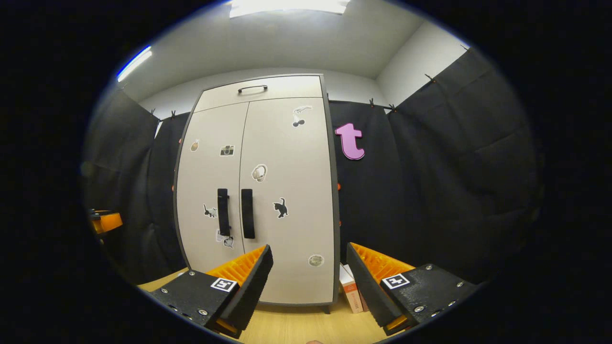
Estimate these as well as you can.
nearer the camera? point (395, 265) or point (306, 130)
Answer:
point (395, 265)
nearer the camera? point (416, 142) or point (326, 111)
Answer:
point (326, 111)
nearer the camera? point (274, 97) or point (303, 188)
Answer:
point (303, 188)
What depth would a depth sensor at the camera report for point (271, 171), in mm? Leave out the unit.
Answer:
408
